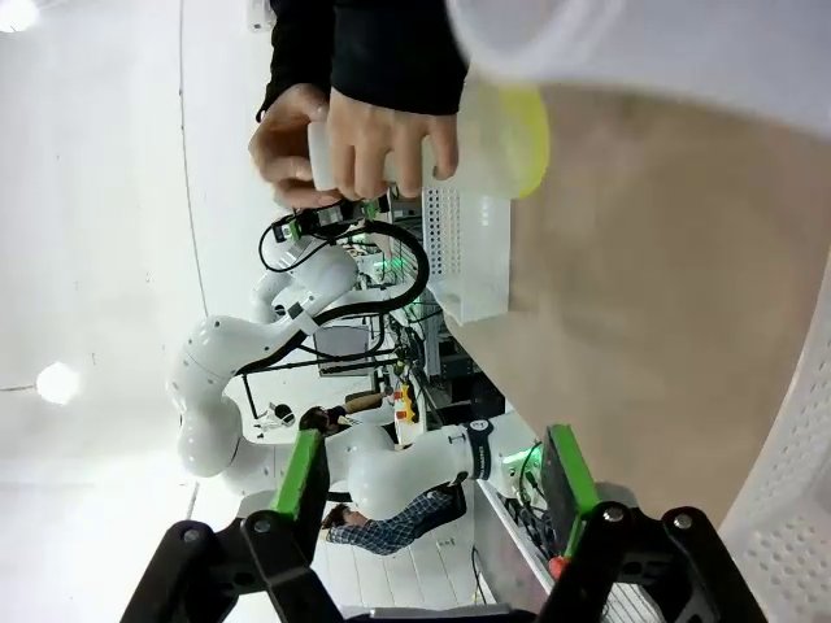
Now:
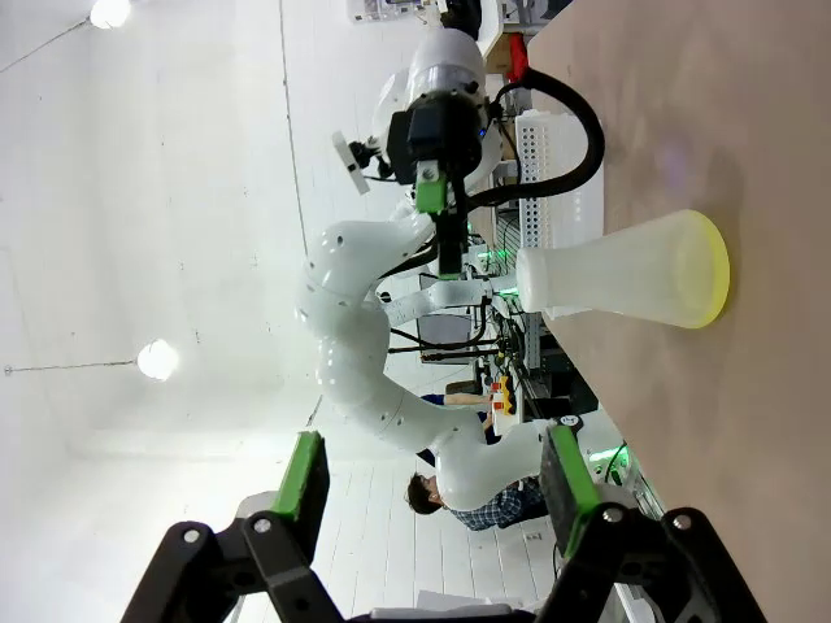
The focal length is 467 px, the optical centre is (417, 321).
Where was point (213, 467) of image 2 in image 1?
[118, 494]
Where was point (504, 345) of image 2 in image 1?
[403, 354]
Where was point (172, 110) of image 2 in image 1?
[68, 121]
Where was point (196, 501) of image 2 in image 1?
[104, 530]
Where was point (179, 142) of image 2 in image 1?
[74, 154]
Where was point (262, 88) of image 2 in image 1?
[158, 98]
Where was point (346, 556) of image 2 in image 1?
hidden
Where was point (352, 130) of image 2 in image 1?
[246, 141]
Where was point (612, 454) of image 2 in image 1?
[525, 456]
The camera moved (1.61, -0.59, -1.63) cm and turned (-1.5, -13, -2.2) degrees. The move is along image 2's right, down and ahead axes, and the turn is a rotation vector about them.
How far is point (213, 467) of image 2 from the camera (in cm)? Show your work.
Same point in image 1: (118, 494)
Lens distortion: too large to triangulate
Depth by eye ≈ 347.6 cm
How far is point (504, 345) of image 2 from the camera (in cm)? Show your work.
Same point in image 1: (403, 354)
Lens distortion: small
Without the rotation = (403, 354) rotated by (1.5, 13, 2.2) degrees = (509, 344)
Disparity in x = 509 − 504 = 5 px, too small to triangulate
Depth by eye ≈ 232.2 cm
